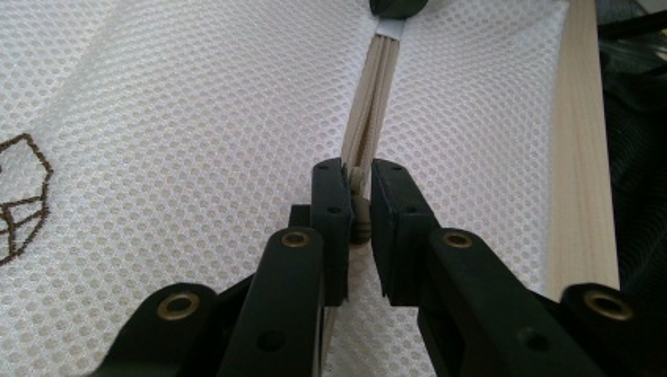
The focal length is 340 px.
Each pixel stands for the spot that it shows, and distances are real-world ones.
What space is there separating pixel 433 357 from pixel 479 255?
24mm

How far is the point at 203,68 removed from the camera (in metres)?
0.138

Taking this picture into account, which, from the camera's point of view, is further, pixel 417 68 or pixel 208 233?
pixel 417 68

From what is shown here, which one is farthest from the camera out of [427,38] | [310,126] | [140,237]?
[427,38]

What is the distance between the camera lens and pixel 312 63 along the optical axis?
14.5 centimetres

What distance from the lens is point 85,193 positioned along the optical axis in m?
0.115

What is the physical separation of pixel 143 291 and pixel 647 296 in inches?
8.16

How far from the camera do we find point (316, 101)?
13.9 centimetres

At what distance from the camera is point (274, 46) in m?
0.146

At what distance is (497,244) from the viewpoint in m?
0.128

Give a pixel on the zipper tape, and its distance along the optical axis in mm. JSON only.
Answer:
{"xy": [375, 95], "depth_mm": 142}

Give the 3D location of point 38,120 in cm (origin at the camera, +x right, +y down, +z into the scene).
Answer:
(-10.6, -2.5, 12.2)

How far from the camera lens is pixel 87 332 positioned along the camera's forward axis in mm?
102

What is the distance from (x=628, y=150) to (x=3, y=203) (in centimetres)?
27.2

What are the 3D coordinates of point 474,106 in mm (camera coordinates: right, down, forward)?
(61, -36, 149)

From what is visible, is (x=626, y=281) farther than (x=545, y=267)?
Yes

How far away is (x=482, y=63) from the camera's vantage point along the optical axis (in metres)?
0.157
